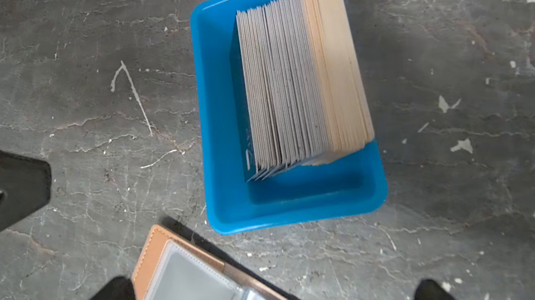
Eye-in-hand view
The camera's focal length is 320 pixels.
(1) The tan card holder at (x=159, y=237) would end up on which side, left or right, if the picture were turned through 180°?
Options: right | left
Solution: right
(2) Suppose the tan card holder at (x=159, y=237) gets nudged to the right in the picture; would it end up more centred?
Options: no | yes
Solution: yes
